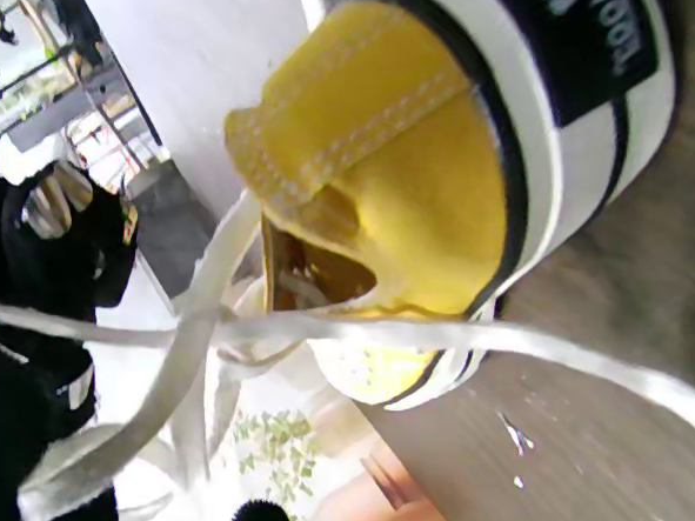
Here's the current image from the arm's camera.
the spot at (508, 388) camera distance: 265 mm.
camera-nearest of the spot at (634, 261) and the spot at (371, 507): The spot at (634, 261).
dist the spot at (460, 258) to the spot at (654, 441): 106 mm.
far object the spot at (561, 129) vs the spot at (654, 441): The spot at (654, 441).
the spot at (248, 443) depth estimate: 647 mm.
